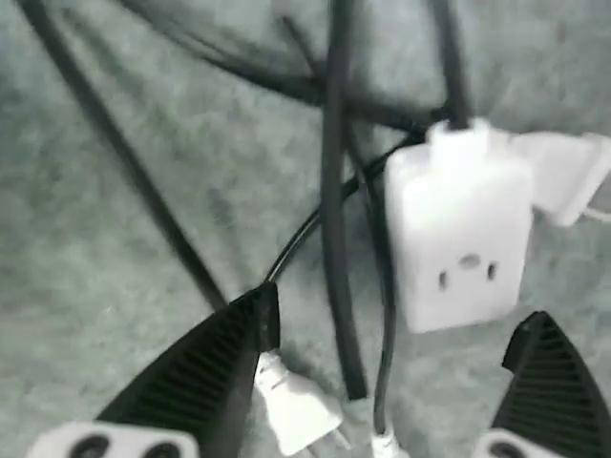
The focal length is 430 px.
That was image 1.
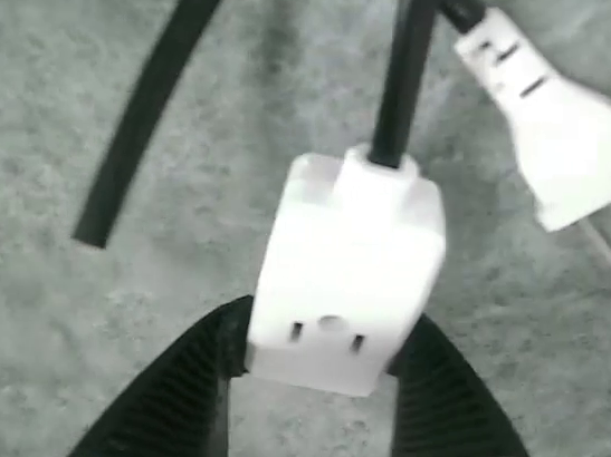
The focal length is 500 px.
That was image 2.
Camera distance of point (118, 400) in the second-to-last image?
approximately 0.083 metres
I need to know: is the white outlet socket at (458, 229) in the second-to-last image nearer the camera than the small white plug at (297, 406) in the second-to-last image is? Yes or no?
yes
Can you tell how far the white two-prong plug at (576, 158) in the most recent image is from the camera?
approximately 0.095 metres
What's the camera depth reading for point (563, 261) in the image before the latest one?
approximately 0.133 metres
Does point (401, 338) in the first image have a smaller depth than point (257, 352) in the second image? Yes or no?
no
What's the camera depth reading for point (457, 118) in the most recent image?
approximately 0.100 metres
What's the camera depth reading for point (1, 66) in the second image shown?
approximately 0.112 metres
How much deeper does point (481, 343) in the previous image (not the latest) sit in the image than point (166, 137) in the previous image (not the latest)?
approximately 0.026 metres
